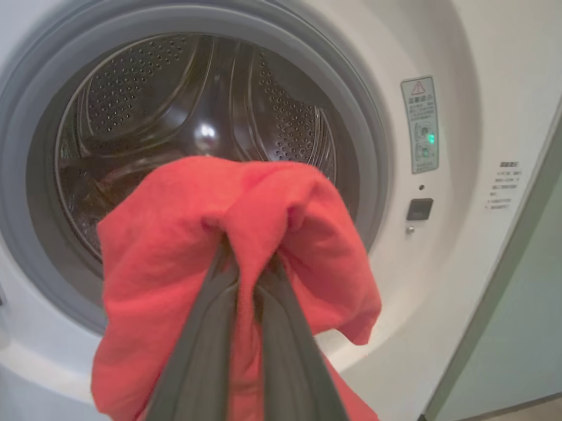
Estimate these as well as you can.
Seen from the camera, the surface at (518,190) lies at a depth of twenty-eight centimetres.
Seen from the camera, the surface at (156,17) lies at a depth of seventeen centimetres.
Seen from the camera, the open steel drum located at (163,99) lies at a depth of fifty centimetres.
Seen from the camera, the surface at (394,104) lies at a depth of twenty-three centimetres.
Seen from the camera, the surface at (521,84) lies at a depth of twenty-three centimetres.
